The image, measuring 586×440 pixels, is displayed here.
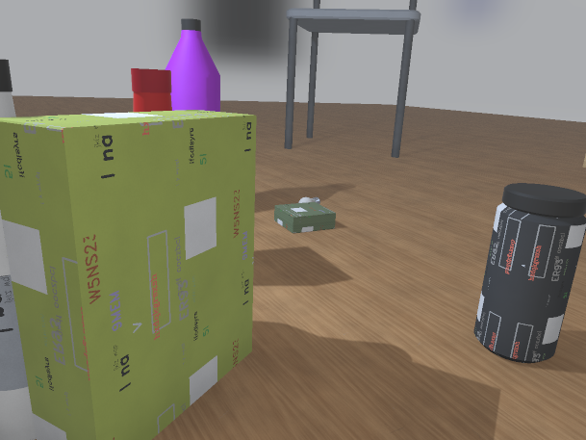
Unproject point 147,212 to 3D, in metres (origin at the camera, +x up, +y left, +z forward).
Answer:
(0.004, 0.082, 0.253)

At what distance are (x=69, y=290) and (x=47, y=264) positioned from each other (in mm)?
19

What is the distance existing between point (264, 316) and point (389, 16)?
49.25 inches

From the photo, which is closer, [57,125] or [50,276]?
[57,125]

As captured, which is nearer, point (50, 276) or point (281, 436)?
point (50, 276)

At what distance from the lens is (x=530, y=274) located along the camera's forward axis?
0.365 meters

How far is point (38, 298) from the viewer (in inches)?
9.52

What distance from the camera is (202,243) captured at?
0.992 ft

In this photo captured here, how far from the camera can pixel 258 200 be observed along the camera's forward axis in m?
0.892

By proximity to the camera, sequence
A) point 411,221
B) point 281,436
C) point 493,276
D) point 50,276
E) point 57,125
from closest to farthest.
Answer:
point 57,125 → point 50,276 → point 281,436 → point 493,276 → point 411,221

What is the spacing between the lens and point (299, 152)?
1.539 m

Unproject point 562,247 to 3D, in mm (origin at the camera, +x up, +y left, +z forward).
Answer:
(-22, -215, 355)

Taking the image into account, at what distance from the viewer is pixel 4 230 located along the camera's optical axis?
0.242m

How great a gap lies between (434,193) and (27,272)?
0.922m

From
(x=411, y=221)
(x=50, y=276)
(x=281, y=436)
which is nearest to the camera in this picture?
(x=50, y=276)

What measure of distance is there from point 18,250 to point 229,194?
0.133 meters

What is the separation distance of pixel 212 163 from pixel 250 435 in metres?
0.183

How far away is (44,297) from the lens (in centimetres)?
23.9

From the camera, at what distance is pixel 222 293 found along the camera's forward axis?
335 mm

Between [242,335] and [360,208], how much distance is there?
540 millimetres

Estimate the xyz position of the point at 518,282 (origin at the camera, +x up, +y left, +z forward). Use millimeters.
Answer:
(-52, -188, 372)

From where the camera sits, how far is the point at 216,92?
0.710 m

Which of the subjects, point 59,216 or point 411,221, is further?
point 411,221
